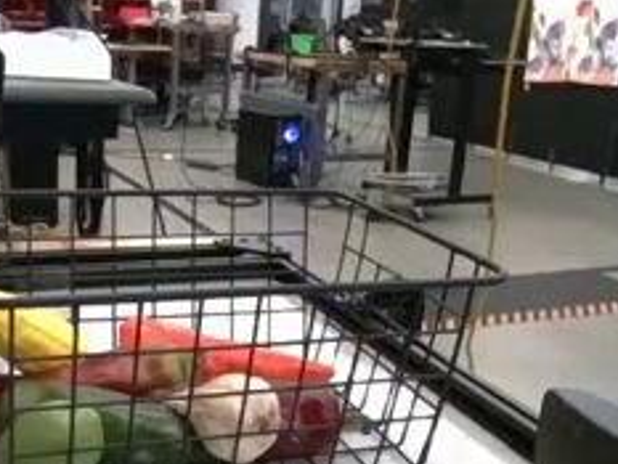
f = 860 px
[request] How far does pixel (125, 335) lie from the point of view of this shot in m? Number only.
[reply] 0.54
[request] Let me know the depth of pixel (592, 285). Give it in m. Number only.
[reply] 3.77
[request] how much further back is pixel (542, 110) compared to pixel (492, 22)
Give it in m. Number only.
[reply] 1.07
